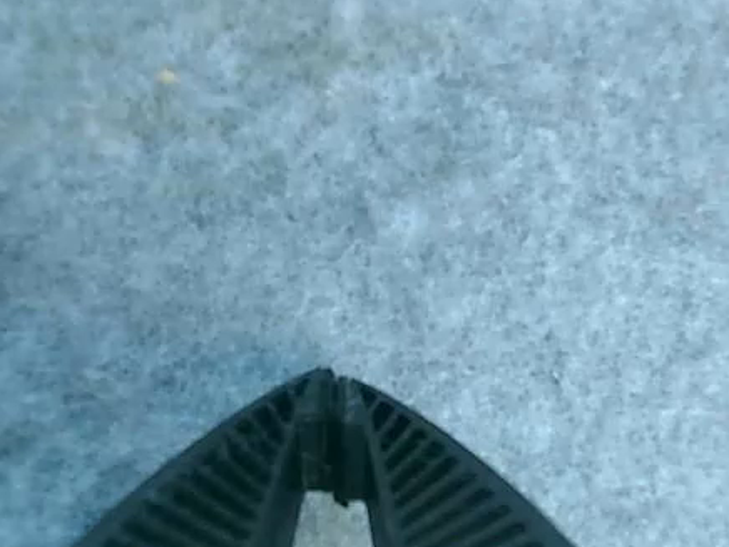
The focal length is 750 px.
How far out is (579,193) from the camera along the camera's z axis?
13.3 centimetres

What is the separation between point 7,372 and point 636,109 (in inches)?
4.57

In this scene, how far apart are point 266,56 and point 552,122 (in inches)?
2.03

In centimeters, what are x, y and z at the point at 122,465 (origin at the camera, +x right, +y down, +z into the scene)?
(-3.9, 3.1, 12.5)

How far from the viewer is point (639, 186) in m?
0.134

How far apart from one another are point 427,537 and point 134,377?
0.059m

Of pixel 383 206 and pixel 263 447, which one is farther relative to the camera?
pixel 383 206

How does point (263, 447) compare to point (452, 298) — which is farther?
point (452, 298)

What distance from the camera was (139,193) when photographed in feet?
0.414

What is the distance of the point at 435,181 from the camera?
0.131 metres

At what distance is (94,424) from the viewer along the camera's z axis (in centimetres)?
12.4

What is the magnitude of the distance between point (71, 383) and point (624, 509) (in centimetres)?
9.6

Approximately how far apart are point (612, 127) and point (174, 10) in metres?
0.079

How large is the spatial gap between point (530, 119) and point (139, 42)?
0.224 ft

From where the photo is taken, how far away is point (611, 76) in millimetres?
134

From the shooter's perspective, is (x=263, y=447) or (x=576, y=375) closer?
(x=263, y=447)

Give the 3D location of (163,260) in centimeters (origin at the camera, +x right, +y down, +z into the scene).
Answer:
(-3.3, -0.2, 12.7)

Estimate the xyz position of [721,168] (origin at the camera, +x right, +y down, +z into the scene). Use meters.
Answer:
(0.065, -0.019, 0.136)

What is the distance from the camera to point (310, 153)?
0.129m

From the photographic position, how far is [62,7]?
12.5 cm

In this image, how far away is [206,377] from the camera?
0.416 ft
